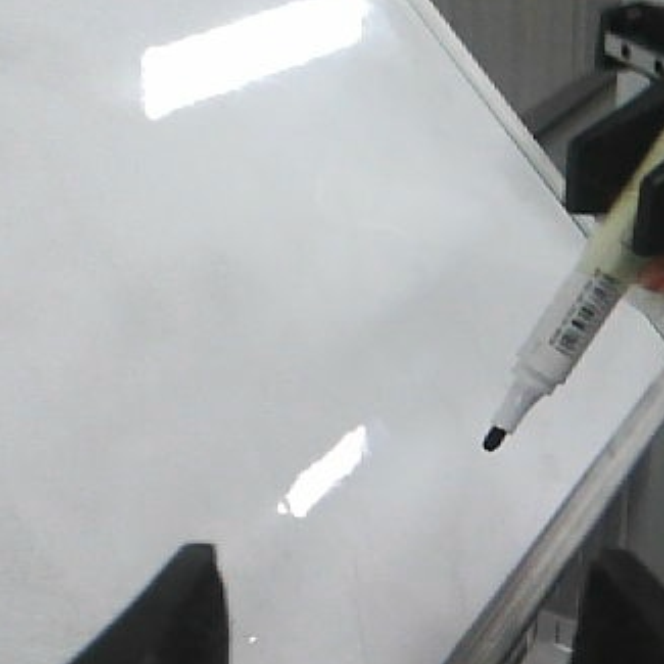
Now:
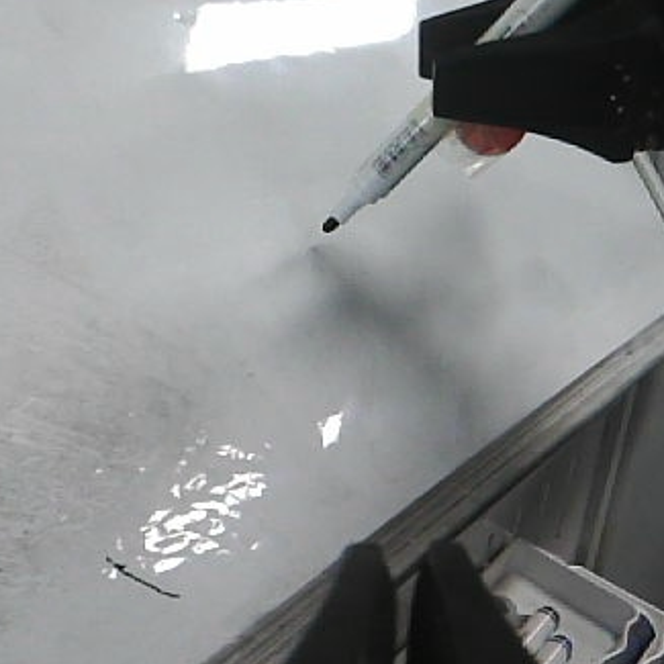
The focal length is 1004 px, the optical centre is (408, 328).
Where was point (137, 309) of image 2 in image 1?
[114, 592]
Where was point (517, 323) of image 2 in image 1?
[497, 464]
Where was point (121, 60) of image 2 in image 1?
[63, 331]
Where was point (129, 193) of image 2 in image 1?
[89, 470]
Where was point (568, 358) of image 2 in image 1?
[553, 483]
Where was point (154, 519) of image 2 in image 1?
out of view
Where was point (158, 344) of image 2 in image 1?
hidden
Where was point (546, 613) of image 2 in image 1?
out of view
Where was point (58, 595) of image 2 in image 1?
out of view
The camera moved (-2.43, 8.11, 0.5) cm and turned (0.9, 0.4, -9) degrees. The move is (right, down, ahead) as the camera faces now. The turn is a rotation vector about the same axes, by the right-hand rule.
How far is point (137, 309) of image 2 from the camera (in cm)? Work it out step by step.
In image 1: (114, 592)
Lens distortion: small
Without the rotation = (114, 592) rotated by (-0.9, -0.4, 9) degrees = (66, 559)
Shift in y = 559 - 309 = 250 px
Pixels from centre = 559 - 328 = 231 px
Depth = (focal length * move down - pixels from centre * move ahead) / shift = (1004 * 8.11 - 231 * 0.5) / 250 = (8142.44 - 115.5) / 250 = 8026.94 / 250 = 32.1 cm
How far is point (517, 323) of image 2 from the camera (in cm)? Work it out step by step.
In image 1: (497, 464)
Lens distortion: small
Without the rotation = (497, 464) rotated by (-0.9, -0.4, 9) degrees = (467, 492)
Shift in y = 492 - 323 = 169 px
Pixels from centre = 492 - 328 = 164 px
Depth = (focal length * move down - pixels from centre * move ahead) / shift = (1004 * 8.11 - 164 * 0.5) / 169 = (8142.44 - 82) / 169 = 8060.44 / 169 = 47.7 cm
